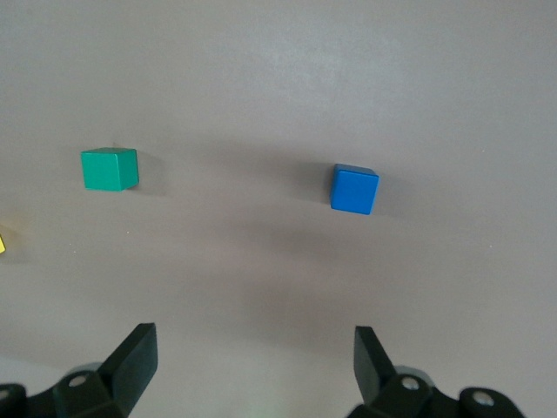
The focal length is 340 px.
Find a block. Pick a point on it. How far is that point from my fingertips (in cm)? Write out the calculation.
Where the fingertips would meet: at (258, 333), depth ~ 16.4 cm
Block: at (354, 186), depth ~ 40.1 cm
Forward = object depth - fingertip depth = 40.1 - 16.4 = 23.7 cm
Right of the fingertips ~ 9.9 cm
Down from the fingertips ~ -8.8 cm
Total distance = sqrt(forward**2 + right**2 + down**2) = sqrt(23.7**2 + 9.9**2 + (-8.8)**2) = 27.2 cm
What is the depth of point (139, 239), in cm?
50.1
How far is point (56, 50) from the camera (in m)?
0.43
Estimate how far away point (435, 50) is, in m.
0.39
